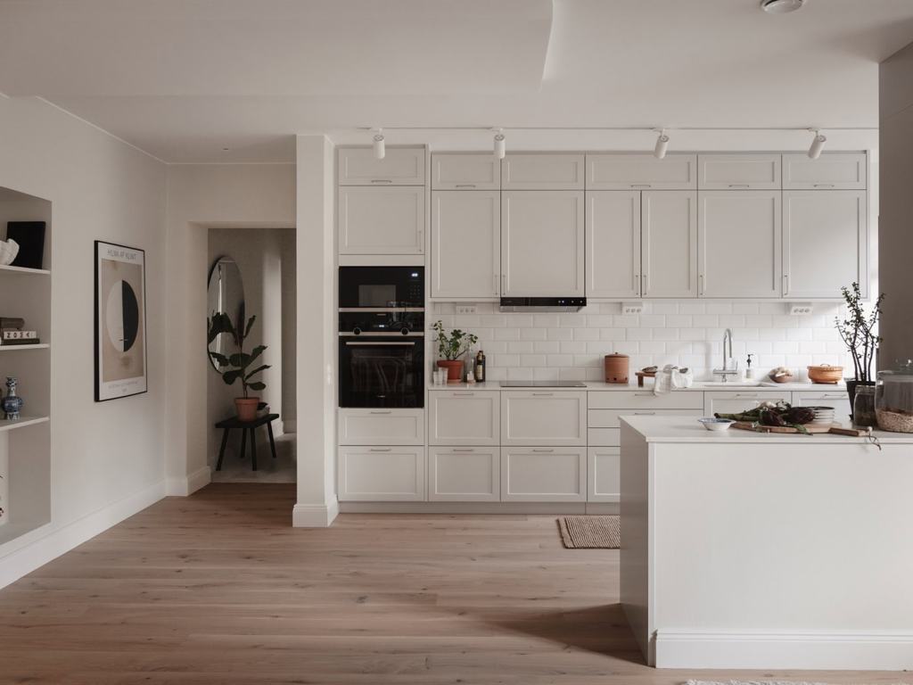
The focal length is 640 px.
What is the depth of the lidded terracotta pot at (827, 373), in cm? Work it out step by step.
Opposite edges: (807, 374), (842, 374)
True size ~ 27.3 cm
Apparent size = 842 - 807 = 35 px
Distance = focal length * true size / apparent size = 640 * 27.3 / 35 = 499.2 cm
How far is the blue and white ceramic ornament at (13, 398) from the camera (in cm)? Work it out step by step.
Opposite edges: (11, 376), (11, 421)
True size ~ 24.8 cm
Apparent size = 421 - 376 = 45 px
Distance = focal length * true size / apparent size = 640 * 24.8 / 45 = 352.7 cm
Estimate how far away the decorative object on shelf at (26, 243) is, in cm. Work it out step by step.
Opposite edges: (26, 220), (26, 268)
True size ~ 27.7 cm
Apparent size = 268 - 220 = 48 px
Distance = focal length * true size / apparent size = 640 * 27.7 / 48 = 369.3 cm
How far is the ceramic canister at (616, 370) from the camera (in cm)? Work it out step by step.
Opposite edges: (616, 352), (616, 384)
True size ~ 25.2 cm
Apparent size = 384 - 352 = 32 px
Distance = focal length * true size / apparent size = 640 * 25.2 / 32 = 504.0 cm
